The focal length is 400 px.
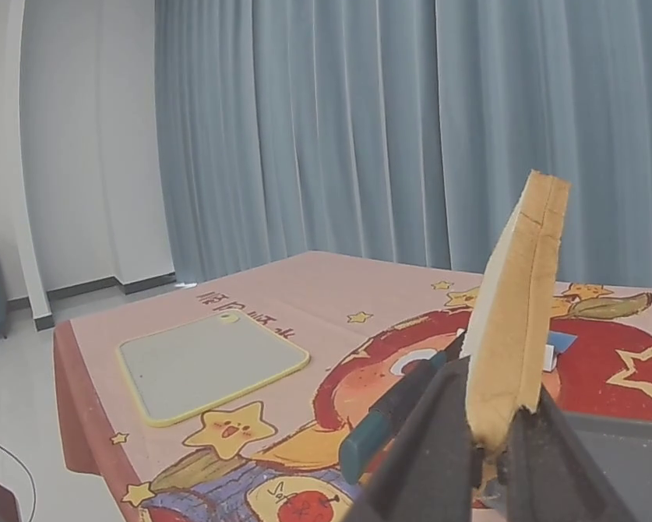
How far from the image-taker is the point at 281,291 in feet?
2.56

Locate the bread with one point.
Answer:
(512, 314)

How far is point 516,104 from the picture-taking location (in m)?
1.00

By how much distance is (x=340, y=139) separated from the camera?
5.394 ft

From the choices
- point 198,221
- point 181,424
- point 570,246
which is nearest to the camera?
point 181,424

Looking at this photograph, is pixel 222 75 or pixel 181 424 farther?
pixel 222 75

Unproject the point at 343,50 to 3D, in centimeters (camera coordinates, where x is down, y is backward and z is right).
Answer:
(-80.7, -147.6, 2.5)

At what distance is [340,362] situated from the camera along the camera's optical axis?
48.9cm

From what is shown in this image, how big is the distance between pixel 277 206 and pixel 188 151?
4.123 feet

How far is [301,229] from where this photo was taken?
79.41 inches

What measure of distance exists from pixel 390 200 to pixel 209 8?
197.6cm

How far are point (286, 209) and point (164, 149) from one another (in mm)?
1920

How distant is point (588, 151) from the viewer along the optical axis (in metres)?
0.86

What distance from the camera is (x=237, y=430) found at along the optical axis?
39.5cm

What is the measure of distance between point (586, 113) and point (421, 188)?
1.989ft

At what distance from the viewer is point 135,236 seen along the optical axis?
3665 mm

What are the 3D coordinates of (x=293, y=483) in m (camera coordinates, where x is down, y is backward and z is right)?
(0.169, -0.315, -0.034)

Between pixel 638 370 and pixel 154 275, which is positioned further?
pixel 154 275
